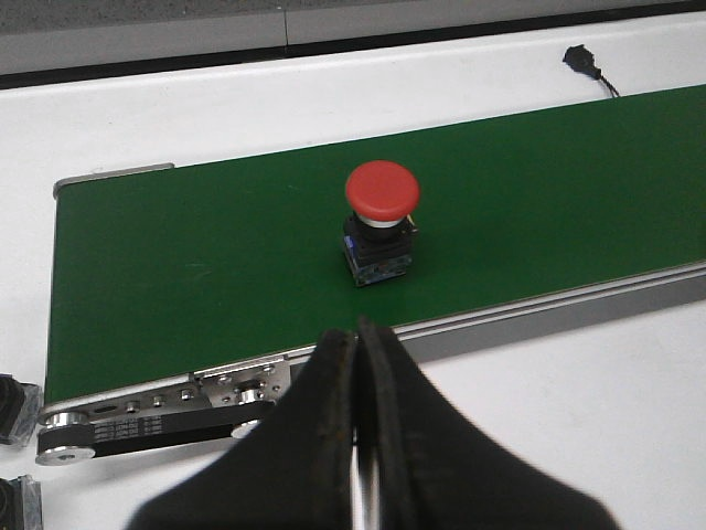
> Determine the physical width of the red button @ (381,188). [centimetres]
3.6
